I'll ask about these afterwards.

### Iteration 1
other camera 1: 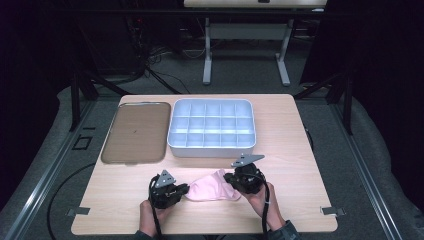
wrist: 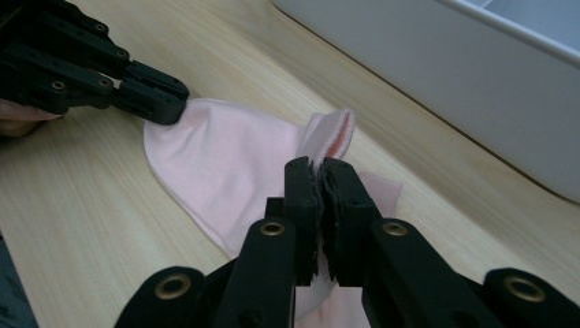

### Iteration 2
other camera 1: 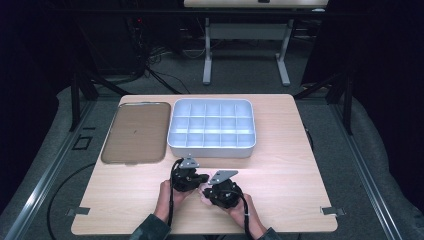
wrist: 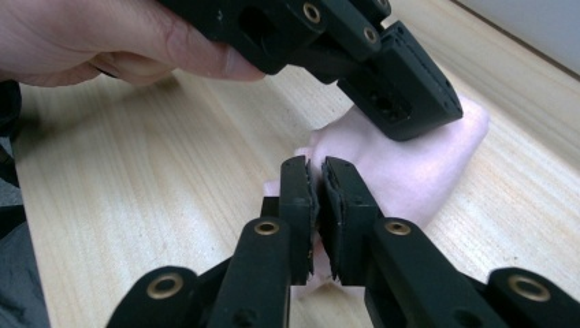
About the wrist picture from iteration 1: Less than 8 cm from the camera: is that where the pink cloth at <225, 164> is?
no

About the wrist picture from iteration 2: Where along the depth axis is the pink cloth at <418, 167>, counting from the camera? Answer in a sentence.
The pink cloth at <418, 167> has a depth from the camera of 10.5 cm.

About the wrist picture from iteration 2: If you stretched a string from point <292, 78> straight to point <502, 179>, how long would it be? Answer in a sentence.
Measured in 3D, the distance from point <292, 78> to point <502, 179> is 11.1 cm.

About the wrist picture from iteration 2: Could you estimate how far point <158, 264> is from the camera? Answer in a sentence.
The estimated depth of point <158, 264> from the camera is 12.4 cm.

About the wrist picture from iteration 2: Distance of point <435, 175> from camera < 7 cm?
no

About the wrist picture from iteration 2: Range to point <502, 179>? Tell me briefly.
The distance between the lens and point <502, 179> is 12.7 cm.

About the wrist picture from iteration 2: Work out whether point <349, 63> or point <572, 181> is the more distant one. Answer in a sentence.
Looking at point <349, 63> and point <572, 181>, the one further back is point <572, 181>.

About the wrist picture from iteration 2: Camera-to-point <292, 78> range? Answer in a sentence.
Seen from the camera, point <292, 78> lies at a depth of 16.4 cm.

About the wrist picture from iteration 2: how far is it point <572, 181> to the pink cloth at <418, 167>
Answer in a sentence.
distance from point <572, 181> to the pink cloth at <418, 167> is roughly 7.5 cm

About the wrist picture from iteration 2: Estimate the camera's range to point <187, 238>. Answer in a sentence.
The distance from the camera to point <187, 238> comes out to 12.8 cm.

